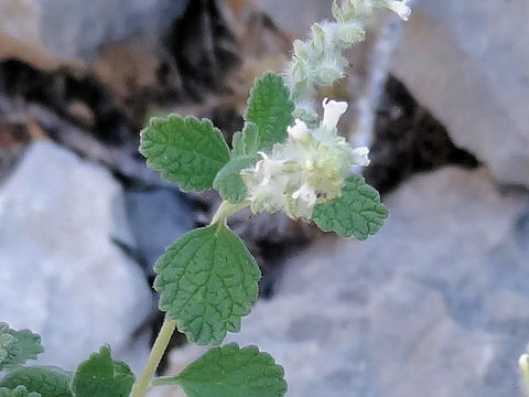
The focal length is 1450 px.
What does the green leaf at column 207, row 282 measure across? Write numbers in words.
=> two centimetres
Report the longest visible dimension of the woolly flower cluster at column 304, row 167. Write numbers in words.
=> two centimetres
What depth does the camera see the green leaf at column 207, row 282 at? Write numbers in words.
=> twenty-seven centimetres
The white flower at column 332, row 114 is how far from the green leaf at column 207, row 282? Write numbers in words.
=> five centimetres
Compute the depth of the woolly flower cluster at column 304, row 167 in camera coordinates. Write numbers in words.
=> twenty-three centimetres
depth of the white flower at column 332, row 114
Write numbers in words.
=> twenty-four centimetres
